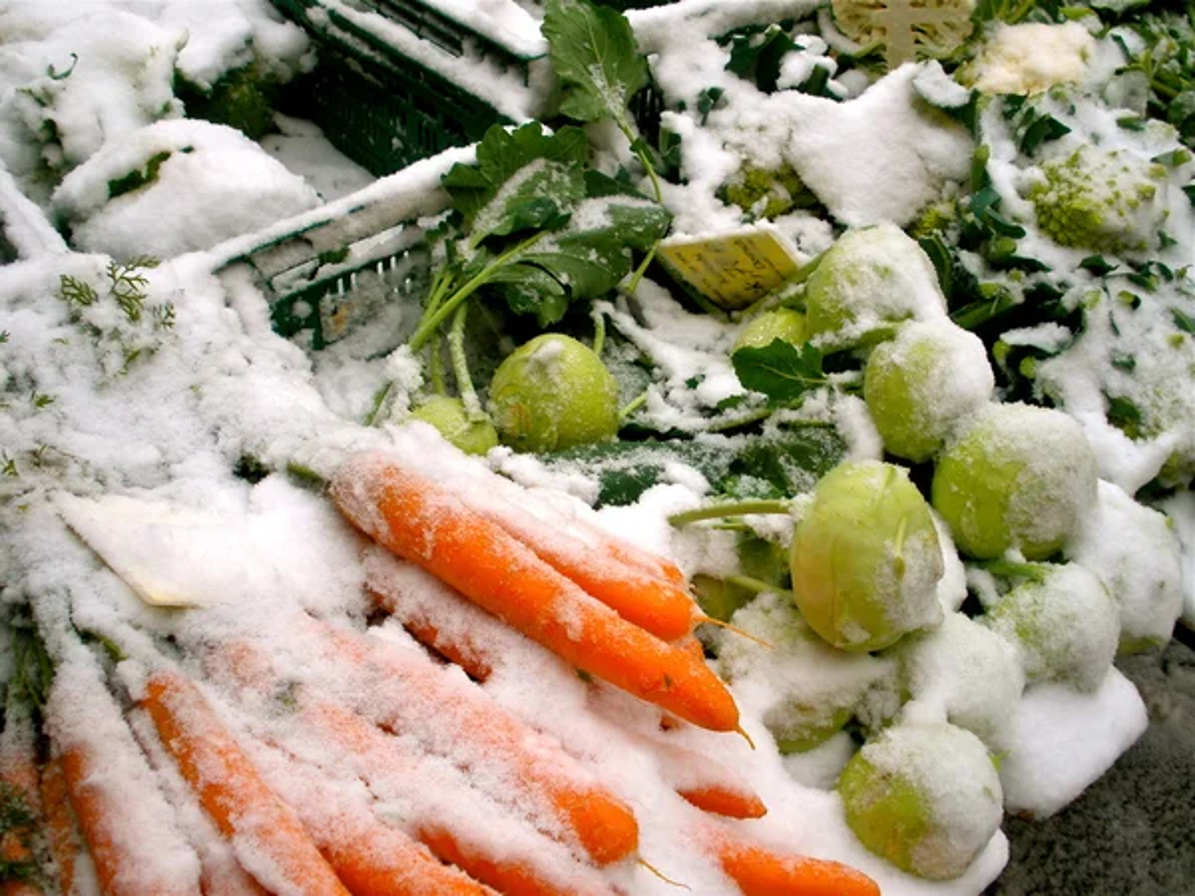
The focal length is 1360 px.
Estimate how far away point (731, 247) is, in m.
0.736
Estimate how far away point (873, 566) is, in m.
0.563
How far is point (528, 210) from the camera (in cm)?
73.7
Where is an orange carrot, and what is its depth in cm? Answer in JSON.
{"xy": [526, 590], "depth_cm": 56.4}
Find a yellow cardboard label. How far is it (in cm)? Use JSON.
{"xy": [731, 265], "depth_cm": 75.4}
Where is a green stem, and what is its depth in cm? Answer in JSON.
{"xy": [467, 291], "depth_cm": 72.5}
